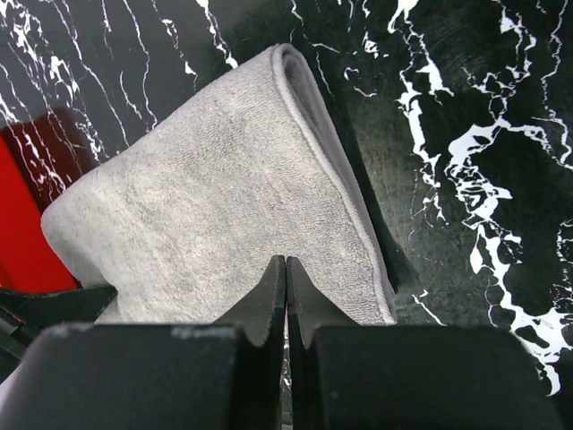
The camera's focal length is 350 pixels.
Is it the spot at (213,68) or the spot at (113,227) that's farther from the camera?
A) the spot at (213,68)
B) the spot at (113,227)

B) the spot at (113,227)

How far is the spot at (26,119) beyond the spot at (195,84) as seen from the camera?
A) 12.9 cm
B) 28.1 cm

A) 12.9 cm

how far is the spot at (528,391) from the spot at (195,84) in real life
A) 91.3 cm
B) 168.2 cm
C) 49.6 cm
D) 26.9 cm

D) 26.9 cm

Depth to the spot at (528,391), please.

3.1 cm

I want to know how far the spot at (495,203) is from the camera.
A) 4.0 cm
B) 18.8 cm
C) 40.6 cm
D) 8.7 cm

B) 18.8 cm

